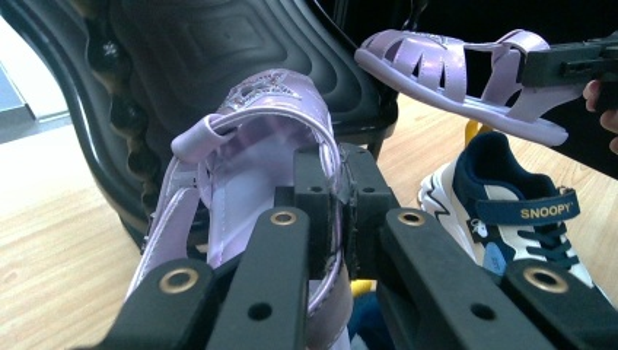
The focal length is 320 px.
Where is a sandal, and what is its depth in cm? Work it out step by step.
Pixel: (414, 61)
Opposite edges: (380, 32), (568, 100)
Span in the image = sqrt((568 - 380)^2 + (100 - 32)^2) = 200 px
Actual span ≈ 14.4 cm
Depth = focal length * actual span / span in the image = 320 * 14.4 / 200 = 23.0 cm
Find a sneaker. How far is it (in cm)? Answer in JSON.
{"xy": [499, 206], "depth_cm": 26.6}
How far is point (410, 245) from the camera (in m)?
0.067
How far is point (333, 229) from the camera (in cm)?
9.1
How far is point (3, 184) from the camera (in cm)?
33.0
